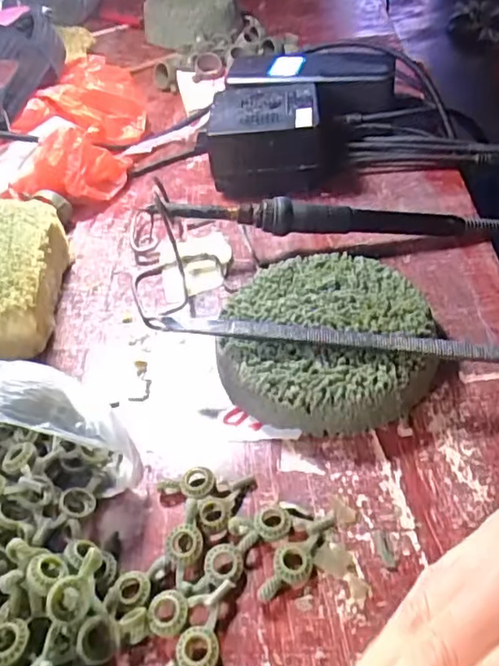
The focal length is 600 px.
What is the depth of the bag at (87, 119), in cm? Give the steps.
Opposite edges: (88, 55), (88, 207)
Actual span ≈ 11.9 cm
Span in pixels = 207 - 55 = 152 px
Distance from the camera = focal length × actual span / span in pixels = 600 × 11.9 / 152 = 47.0 cm
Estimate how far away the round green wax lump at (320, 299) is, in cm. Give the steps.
Opposite edges: (216, 363), (440, 363)
Actual span ≈ 11.0 cm
Span in pixels = 440 - 216 = 224 px
Distance from the camera = focal length × actual span / span in pixels = 600 × 11.0 / 224 = 29.5 cm
